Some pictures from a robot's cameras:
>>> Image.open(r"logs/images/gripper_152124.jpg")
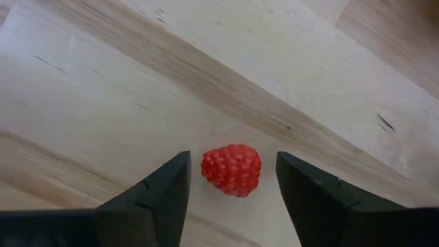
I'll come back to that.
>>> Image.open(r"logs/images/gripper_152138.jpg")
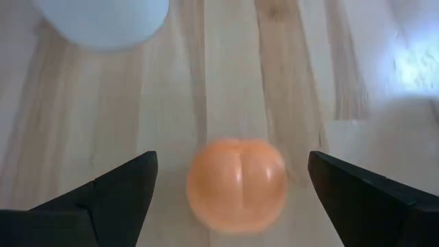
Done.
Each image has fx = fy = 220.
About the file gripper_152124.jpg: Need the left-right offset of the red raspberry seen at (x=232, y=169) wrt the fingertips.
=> Left 0.4 centimetres
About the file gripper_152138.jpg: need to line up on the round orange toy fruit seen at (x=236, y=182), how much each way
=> Left 0.3 centimetres / down 0.6 centimetres
